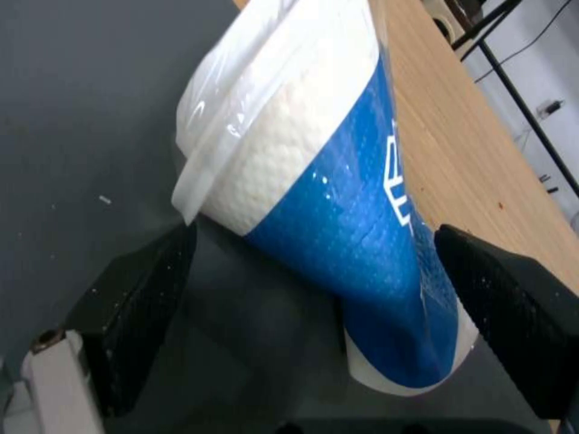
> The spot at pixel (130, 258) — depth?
Roughly 0.089 m.
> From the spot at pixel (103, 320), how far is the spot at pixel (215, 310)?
Roughly 0.052 m.
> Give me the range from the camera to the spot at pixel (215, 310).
Roughly 0.118 m.
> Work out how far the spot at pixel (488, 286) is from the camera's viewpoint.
Roughly 0.092 m.
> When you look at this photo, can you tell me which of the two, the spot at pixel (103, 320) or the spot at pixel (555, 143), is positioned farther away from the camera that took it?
The spot at pixel (555, 143).
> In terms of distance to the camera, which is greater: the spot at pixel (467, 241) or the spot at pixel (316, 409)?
The spot at pixel (316, 409).
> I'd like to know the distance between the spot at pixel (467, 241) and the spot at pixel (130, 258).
Roughly 0.113 m.
